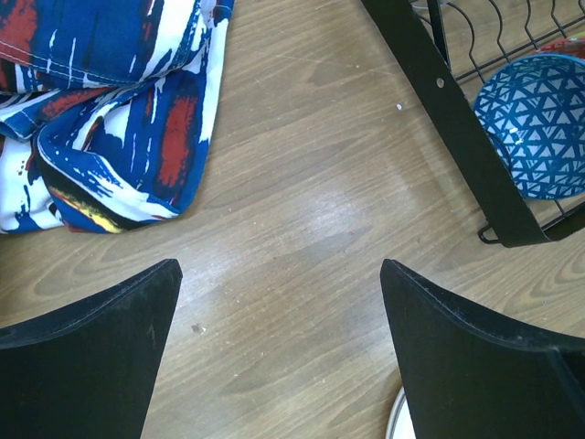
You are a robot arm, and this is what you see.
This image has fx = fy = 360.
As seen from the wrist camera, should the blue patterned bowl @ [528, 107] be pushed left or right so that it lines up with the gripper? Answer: left
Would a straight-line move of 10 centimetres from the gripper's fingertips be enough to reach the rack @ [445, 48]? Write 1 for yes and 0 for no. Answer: 0
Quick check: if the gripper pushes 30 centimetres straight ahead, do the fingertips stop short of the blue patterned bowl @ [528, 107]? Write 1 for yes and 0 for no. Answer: 0
